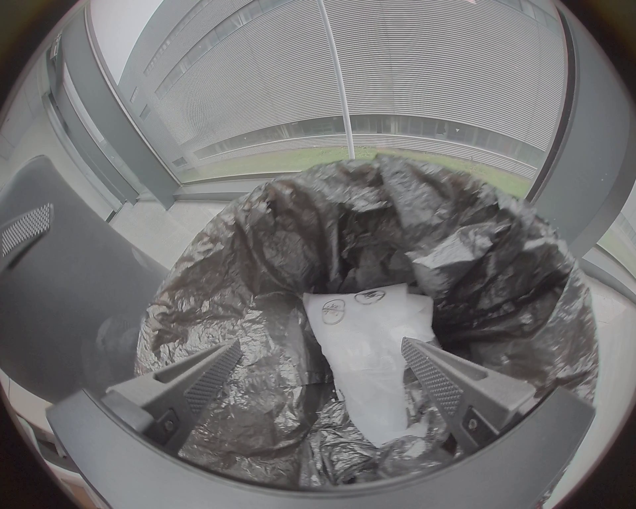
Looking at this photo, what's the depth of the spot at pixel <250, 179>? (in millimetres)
532mm
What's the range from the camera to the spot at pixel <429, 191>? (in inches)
3.4in
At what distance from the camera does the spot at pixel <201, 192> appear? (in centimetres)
61.0cm
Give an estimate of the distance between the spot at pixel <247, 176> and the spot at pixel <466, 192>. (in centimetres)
61.3cm
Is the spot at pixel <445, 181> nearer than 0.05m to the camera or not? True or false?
false
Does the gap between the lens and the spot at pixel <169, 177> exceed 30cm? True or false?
true
